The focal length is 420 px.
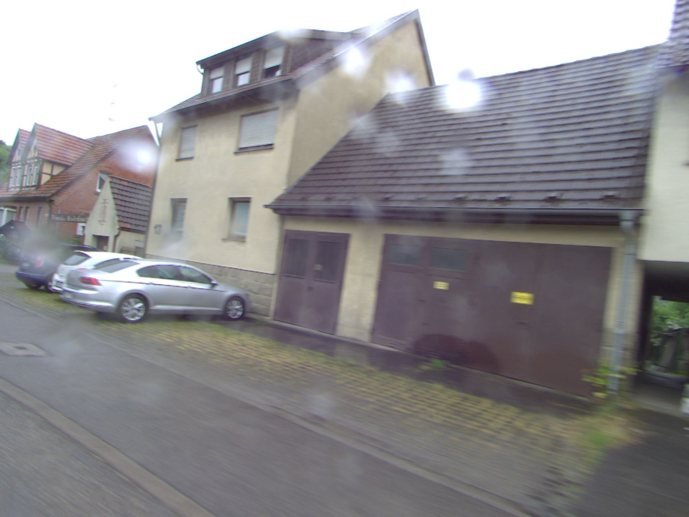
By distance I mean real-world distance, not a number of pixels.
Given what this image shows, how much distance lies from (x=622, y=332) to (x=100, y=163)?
1148 inches

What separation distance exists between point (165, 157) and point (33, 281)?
6.83 m

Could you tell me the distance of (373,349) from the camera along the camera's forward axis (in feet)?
31.3

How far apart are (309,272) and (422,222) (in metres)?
3.51

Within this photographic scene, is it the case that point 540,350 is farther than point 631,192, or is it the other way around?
point 540,350

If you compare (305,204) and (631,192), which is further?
(305,204)

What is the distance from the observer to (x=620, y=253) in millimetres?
7504

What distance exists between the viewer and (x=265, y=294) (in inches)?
499

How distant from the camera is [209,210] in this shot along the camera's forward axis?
14940 mm

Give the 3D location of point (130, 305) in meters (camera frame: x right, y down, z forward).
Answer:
(-4.84, 1.02, 9.39)

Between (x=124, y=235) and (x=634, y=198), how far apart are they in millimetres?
19210

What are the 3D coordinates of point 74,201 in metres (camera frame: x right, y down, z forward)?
(-16.83, -3.38, 25.87)

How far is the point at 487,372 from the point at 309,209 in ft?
19.4

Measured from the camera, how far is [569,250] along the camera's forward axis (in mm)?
7942

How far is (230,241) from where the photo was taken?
13.9 meters

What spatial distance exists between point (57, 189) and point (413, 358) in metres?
25.4

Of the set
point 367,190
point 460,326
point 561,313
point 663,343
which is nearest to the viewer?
point 561,313

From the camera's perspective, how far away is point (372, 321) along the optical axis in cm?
1033

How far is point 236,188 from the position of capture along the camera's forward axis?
14.1 meters

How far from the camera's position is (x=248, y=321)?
11.8 meters

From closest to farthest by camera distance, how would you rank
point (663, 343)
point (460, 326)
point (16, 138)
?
point (460, 326), point (663, 343), point (16, 138)

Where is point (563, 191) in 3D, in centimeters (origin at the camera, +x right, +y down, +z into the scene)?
(407, -120, 812)

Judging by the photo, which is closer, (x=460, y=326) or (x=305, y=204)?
(x=460, y=326)
